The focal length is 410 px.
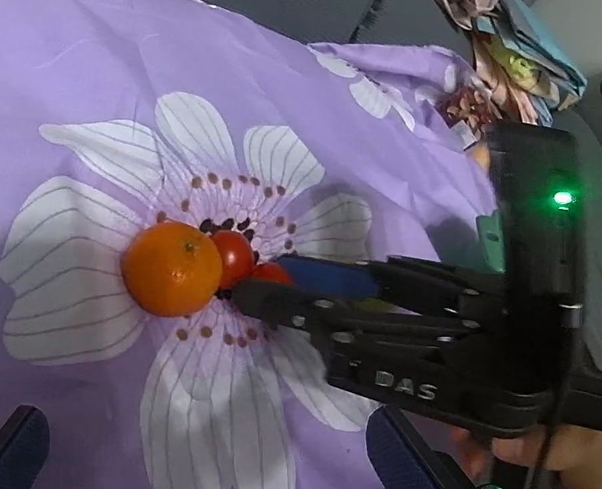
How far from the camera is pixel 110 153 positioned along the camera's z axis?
17.3 centimetres

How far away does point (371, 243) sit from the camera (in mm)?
291

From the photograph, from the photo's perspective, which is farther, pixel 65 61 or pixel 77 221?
pixel 65 61

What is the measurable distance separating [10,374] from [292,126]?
0.292 m

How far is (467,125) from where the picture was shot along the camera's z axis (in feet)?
2.273

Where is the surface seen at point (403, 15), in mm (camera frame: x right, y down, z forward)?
(189, -383, 605)

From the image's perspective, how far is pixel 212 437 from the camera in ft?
0.513

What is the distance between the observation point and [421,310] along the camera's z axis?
0.203 meters

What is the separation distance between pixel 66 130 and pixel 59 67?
73 mm

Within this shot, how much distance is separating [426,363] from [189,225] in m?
0.114

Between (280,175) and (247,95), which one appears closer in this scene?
(280,175)

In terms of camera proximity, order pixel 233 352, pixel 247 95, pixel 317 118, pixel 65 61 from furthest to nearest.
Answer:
1. pixel 317 118
2. pixel 247 95
3. pixel 65 61
4. pixel 233 352

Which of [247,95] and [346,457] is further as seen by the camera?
[247,95]

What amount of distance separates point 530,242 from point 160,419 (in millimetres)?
144

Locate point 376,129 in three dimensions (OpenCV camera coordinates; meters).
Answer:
(0.094, -0.136, 0.476)

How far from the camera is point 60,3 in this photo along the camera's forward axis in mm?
244

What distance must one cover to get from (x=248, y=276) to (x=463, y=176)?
0.481 metres

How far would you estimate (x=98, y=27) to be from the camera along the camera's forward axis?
0.255m

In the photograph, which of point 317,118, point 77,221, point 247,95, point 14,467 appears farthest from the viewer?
point 317,118

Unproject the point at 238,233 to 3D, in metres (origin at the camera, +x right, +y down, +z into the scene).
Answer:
(-0.032, -0.006, 0.212)

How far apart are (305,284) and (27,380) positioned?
5.71 inches

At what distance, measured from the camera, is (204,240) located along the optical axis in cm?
17.5

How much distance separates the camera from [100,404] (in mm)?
118
